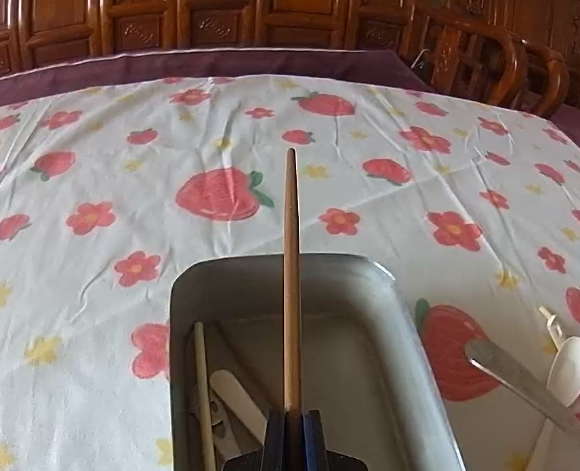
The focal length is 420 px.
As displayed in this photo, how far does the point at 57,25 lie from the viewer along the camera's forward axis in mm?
986

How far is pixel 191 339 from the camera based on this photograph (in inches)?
9.18

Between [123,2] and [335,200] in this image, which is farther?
[123,2]

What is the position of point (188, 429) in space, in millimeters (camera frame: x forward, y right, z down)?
(192, -53, 97)

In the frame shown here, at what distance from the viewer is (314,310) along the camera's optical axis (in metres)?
0.26

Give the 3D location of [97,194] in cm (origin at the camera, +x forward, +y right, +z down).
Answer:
(35.1, -17.4, -4.3)

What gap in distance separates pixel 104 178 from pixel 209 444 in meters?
0.28

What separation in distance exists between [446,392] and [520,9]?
1.47 metres

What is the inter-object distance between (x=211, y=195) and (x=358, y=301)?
17.0cm

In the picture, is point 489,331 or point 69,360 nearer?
point 69,360

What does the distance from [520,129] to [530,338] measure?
47.8 centimetres

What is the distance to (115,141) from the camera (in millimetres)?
425

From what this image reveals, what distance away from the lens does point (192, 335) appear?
23.6 cm

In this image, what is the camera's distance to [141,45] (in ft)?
3.54

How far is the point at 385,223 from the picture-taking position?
0.35 meters

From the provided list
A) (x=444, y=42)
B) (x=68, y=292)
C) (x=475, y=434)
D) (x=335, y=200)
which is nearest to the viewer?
(x=475, y=434)

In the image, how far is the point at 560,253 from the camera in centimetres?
36.5

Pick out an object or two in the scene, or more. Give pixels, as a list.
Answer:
- brown wooden chopstick (292, 293)
